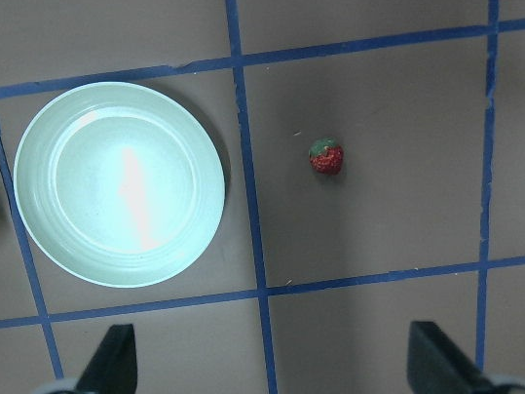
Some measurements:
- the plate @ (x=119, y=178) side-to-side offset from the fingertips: 13 cm to the left
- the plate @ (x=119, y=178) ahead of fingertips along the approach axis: 29 cm
